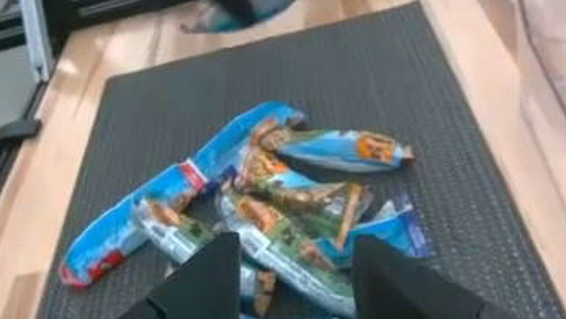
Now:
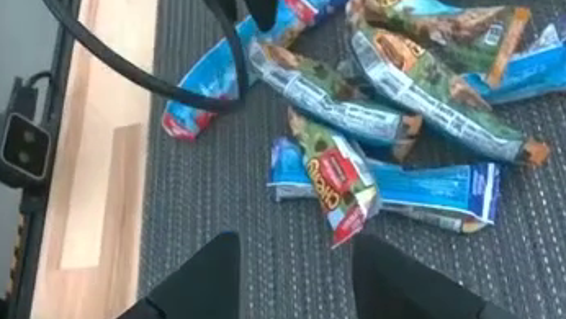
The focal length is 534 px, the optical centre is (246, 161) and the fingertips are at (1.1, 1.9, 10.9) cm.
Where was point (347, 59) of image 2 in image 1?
[221, 221]
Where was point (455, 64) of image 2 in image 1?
[311, 230]
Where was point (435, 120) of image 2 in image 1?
[286, 276]
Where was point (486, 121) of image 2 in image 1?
[327, 279]
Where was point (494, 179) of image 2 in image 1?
out of view
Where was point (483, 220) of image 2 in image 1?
out of view
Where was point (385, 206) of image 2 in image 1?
out of view
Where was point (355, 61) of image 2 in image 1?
[224, 222]
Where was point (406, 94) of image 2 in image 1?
[263, 252]
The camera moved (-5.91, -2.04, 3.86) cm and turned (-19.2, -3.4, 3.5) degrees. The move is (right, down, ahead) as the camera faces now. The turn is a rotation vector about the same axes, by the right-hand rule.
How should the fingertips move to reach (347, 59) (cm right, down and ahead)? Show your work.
Match in image 1: (221, 221)
Lens distortion: small
Corrected for the turn = (221, 221) rotated by (19.2, 3.4, -3.5) degrees = (251, 40)
Disparity in x = 251 − 347 = -96 px
Pixels from centre = 251 − 246 = 5 px
Depth = (focal length × move right − pixels from centre × move ahead) ÷ disparity = (534 × (-5.91) − 5 × 3.86) ÷ (-96) = (-3155.94 − 19.3) ÷ (-96) = -3175.24 ÷ (-96) = 33.1 cm
Right of the camera = (x − centre x) × depth ÷ focal length = (347 − 246) × 33.1 ÷ 534 = 6.3 cm
Down from the camera = (y − centre y) × depth ÷ focal length = (59 − 161) × 33.1 ÷ 534 = -6.3 cm
Offset = (right, down, depth) − fingertips = (6.3, -6.3, 33.1) − (1.1, 1.9, 10.9) = (5.2, -8.2, 22.2) cm
Would the fingertips close on that exact spot? no
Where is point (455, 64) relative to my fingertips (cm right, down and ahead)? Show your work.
Match in image 1: (311, 230)
Lens distortion: small
Corrected for the turn = (311, 230) rotated by (19.2, 3.4, -3.5) degrees = (344, 44)
Disparity in x = 344 − 455 = -111 px
Pixels from centre = 344 − 246 = 98 px
Depth = (focal length × move right − pixels from centre × move ahead) ÷ disparity = (534 × (-5.91) − 98 × 3.86) ÷ (-111) = (-3155.94 − 378.28) ÷ (-111) = -3534.22 ÷ (-111) = 31.8 cm
Right of the camera = (x − centre x) × depth ÷ focal length = (455 − 246) × 31.8 ÷ 534 = 12.4 cm
Down from the camera = (y − centre y) × depth ÷ focal length = (64 − 161) × 31.8 ÷ 534 = -5.8 cm
Offset = (right, down, depth) − fingertips = (12.4, -5.8, 31.8) − (1.1, 1.9, 10.9) = (11.3, -7.7, 20.9) cm
Would the fingertips close on that exact spot? no
